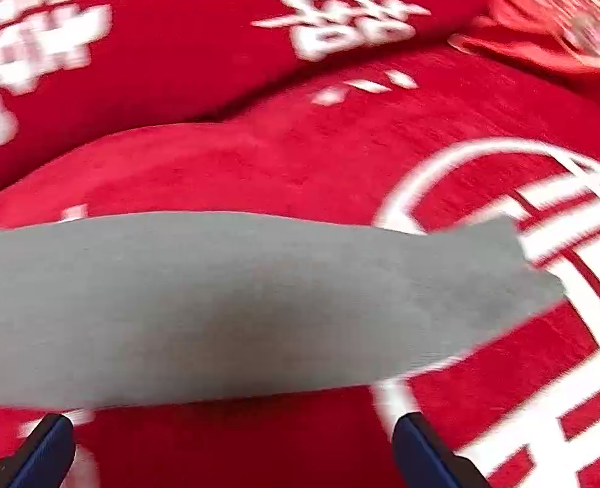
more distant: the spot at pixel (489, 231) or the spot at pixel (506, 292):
The spot at pixel (489, 231).
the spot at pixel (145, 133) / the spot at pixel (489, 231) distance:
29.9 centimetres.
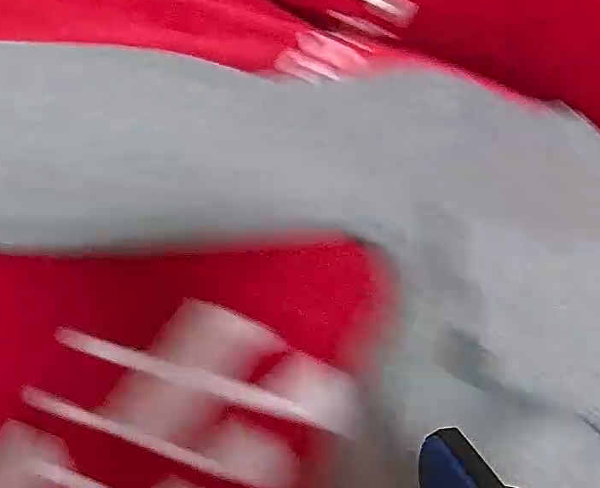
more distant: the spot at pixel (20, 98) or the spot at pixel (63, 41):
The spot at pixel (63, 41).
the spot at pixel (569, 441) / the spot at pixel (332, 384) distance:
9.0 centimetres.
